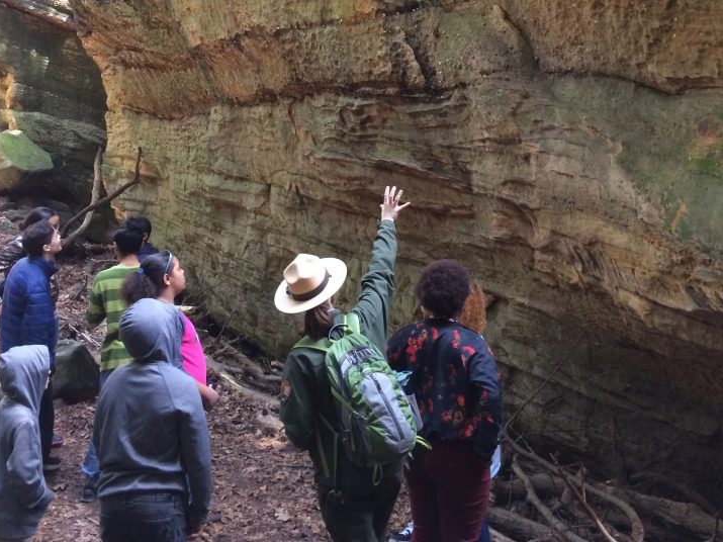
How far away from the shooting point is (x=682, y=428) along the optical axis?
15.3 feet

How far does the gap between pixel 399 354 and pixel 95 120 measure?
12.7 m

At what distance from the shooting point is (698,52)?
354 centimetres

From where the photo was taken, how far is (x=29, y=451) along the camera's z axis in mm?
3422

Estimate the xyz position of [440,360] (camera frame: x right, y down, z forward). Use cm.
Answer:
(37, 42, 331)

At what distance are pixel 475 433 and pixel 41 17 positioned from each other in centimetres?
1370

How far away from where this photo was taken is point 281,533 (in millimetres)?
4798

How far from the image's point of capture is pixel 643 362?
4.71 meters

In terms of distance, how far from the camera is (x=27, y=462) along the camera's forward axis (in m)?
3.38

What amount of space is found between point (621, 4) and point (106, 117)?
931 centimetres

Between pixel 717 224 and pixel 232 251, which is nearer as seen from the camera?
pixel 717 224

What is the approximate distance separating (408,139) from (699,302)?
7.96 feet

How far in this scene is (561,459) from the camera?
5.20 meters

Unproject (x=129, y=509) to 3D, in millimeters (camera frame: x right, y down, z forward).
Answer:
(-946, 973, 2880)

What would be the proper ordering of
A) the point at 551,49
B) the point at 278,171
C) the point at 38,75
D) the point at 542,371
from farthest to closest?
the point at 38,75 > the point at 278,171 > the point at 542,371 > the point at 551,49

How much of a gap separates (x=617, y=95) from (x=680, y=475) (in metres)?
2.53

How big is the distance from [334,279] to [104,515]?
137 centimetres

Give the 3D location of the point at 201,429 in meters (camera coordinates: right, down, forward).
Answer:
(-0.68, 0.67, 2.98)

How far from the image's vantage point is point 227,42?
23.8 feet

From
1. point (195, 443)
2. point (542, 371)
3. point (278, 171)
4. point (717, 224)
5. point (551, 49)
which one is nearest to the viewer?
point (195, 443)

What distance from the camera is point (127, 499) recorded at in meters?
2.89

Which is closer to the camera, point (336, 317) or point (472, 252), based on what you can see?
point (336, 317)

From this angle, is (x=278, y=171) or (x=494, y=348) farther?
(x=278, y=171)
